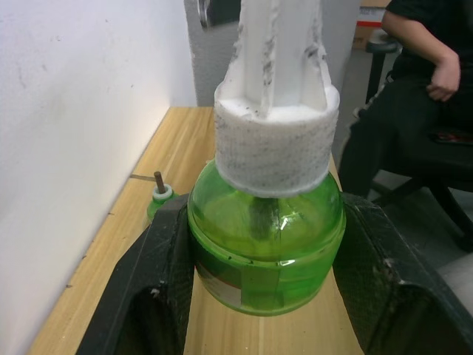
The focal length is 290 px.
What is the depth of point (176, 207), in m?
0.077
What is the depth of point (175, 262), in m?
0.063
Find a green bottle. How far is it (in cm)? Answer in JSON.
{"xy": [264, 251], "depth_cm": 6.5}
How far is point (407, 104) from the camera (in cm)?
85.4
